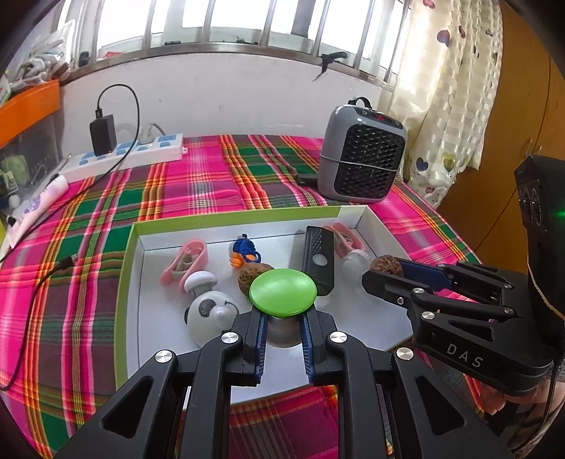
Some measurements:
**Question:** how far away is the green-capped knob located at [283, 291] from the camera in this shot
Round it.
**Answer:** 0.10 m

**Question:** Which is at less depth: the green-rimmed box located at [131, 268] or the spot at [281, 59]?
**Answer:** the green-rimmed box located at [131, 268]

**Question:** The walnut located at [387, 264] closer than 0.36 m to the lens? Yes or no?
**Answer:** yes

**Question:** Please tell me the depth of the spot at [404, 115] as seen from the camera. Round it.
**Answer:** 0.53 m

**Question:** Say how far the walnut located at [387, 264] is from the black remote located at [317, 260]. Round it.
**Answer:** 0.06 m

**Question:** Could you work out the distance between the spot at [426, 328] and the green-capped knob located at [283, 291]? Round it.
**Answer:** 0.07 m

